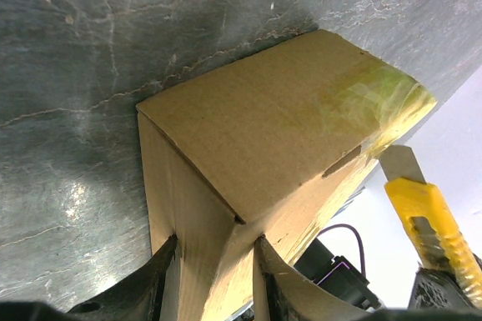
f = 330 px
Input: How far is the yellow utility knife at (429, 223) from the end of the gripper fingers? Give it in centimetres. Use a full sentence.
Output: The yellow utility knife at (429, 223) lies roughly 9.2 centimetres from the fingertips.
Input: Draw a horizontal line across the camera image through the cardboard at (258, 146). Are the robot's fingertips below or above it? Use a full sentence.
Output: The robot's fingertips appear below the cardboard at (258, 146) in the camera image.
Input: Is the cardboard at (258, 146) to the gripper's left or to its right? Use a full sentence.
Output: To bring the tool in line with the cardboard at (258, 146), nudge it right.
